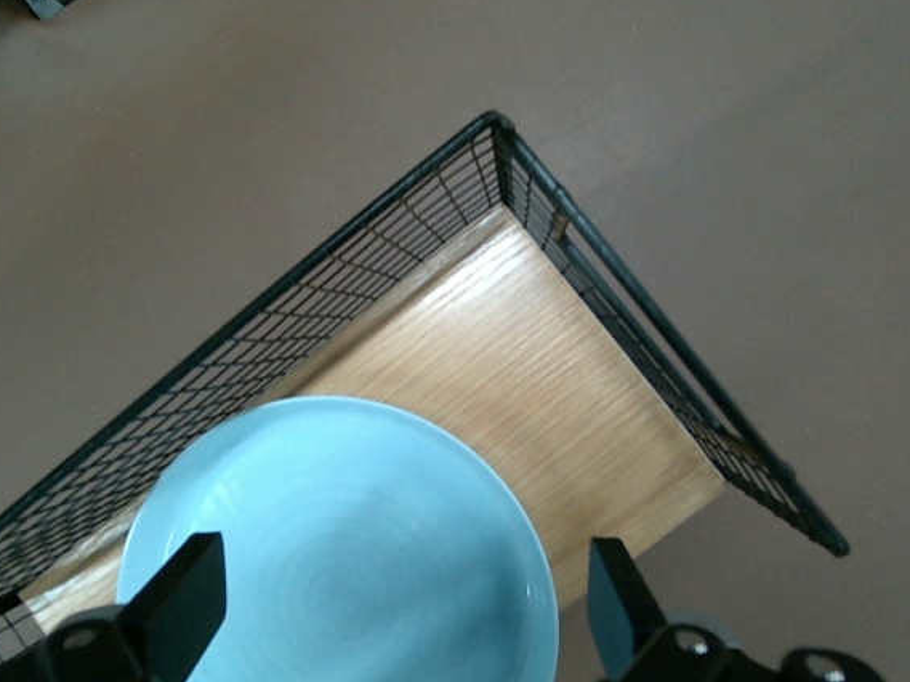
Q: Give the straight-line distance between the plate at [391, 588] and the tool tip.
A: About 93 mm from the plate at [391, 588].
